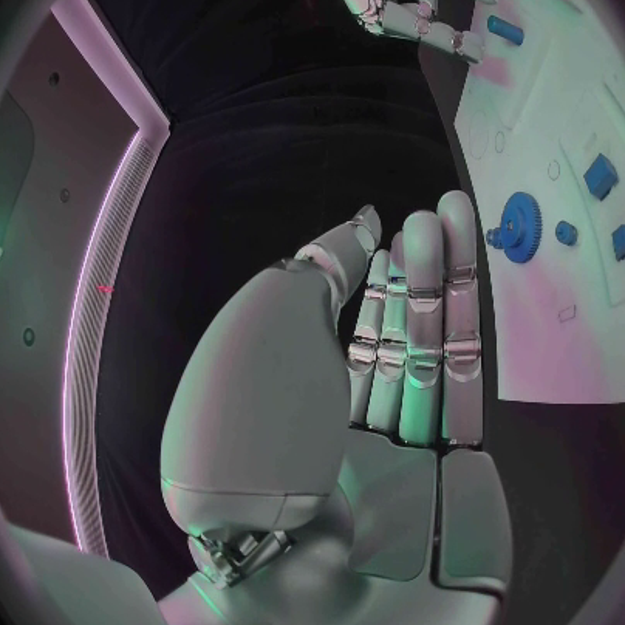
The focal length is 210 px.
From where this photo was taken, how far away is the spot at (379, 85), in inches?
28 inches
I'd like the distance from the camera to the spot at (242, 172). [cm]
79 centimeters
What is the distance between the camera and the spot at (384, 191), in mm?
618 millimeters
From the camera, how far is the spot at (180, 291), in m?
0.77 meters
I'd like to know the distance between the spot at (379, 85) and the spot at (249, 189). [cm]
70 centimeters
